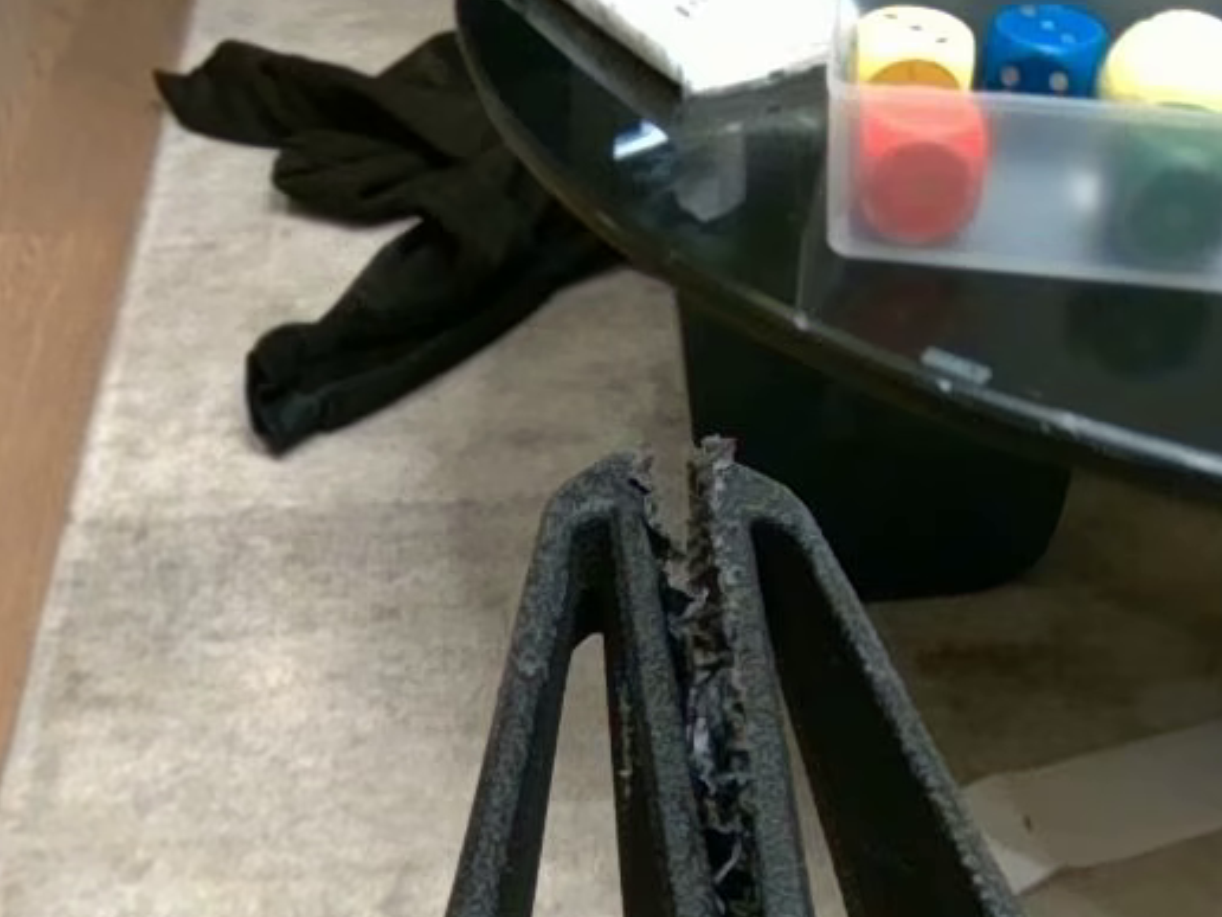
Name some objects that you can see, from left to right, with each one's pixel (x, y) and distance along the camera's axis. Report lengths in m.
1. black cloth: [486, 245], 1.291 m
2. colored dice: [894, 43], 0.654 m
3. colored dice: [922, 155], 0.583 m
4. colored dice: [1036, 48], 0.653 m

